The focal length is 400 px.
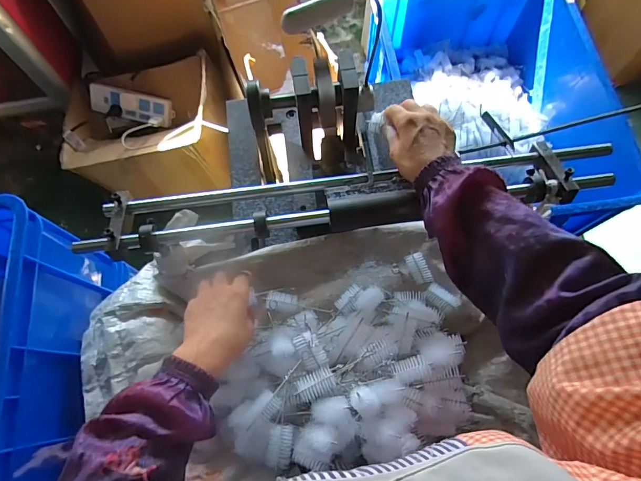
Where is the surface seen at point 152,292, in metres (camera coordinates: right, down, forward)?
(-0.246, 0.077, 0.586)

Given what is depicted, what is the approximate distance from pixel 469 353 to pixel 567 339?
254mm

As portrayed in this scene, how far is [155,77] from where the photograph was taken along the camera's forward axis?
3.838 ft

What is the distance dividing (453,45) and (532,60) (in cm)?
19.3

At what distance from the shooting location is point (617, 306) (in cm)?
29.0

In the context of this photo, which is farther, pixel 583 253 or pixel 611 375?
pixel 583 253

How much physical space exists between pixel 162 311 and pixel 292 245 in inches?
8.42

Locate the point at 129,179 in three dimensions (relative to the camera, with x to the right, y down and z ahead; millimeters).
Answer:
(-542, -173, 1140)

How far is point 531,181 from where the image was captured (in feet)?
1.584

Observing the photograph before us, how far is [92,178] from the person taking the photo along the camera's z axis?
3.837 feet

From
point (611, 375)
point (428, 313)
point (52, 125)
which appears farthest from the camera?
point (52, 125)

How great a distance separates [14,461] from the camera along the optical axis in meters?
0.445

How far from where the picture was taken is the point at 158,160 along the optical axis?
1092 millimetres

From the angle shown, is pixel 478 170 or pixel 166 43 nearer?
pixel 478 170

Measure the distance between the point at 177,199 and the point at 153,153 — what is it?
637 mm

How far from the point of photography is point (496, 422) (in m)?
0.490

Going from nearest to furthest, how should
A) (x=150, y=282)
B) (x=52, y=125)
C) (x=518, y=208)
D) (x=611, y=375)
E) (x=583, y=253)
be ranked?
1. (x=611, y=375)
2. (x=583, y=253)
3. (x=518, y=208)
4. (x=150, y=282)
5. (x=52, y=125)

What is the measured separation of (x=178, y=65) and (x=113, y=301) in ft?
2.661

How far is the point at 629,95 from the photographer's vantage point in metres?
1.322

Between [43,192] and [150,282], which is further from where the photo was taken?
[43,192]

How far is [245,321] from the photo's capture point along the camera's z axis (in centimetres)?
43.8

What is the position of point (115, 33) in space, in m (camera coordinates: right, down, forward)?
(-0.586, -0.590, 1.156)

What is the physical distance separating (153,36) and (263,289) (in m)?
1.042
